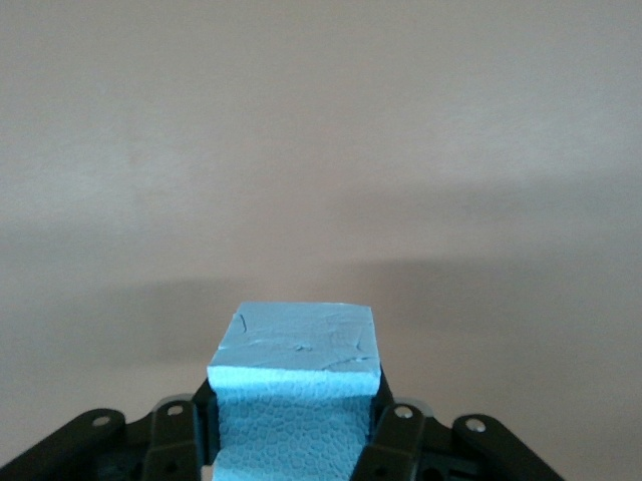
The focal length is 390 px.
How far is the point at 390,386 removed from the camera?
354 mm

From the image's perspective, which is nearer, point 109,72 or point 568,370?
point 109,72

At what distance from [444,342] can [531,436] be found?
0.129 metres

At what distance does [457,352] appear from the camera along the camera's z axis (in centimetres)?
35.3

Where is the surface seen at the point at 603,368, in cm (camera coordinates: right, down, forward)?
(26.1, 11.6, 36.0)

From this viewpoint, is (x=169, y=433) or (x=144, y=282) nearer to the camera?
(x=169, y=433)

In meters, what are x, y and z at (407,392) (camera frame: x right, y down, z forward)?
(0.077, 0.136, 0.356)

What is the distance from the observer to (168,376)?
345mm

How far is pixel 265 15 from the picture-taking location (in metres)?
0.310

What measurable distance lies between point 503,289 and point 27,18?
17.77 inches

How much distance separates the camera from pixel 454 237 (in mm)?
340

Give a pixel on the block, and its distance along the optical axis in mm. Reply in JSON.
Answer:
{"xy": [297, 346], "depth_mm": 128}

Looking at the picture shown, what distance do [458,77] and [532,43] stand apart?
0.220 ft

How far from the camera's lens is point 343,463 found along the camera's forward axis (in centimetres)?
12.1

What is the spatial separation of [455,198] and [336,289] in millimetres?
130

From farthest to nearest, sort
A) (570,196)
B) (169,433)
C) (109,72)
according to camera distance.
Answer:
1. (570,196)
2. (109,72)
3. (169,433)

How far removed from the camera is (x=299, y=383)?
115 mm

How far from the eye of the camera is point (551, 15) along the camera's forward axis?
31.9 cm
